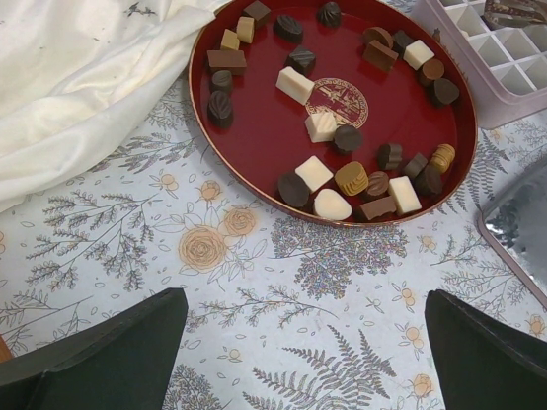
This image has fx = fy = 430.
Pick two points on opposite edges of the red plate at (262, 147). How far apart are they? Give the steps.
Actual size ≈ 29.5 cm
Edges: (195, 113), (474, 113)
Size in pixels = 474 − 195 = 279 px
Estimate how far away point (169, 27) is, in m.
0.38
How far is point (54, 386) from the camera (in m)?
0.07
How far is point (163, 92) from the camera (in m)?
0.38
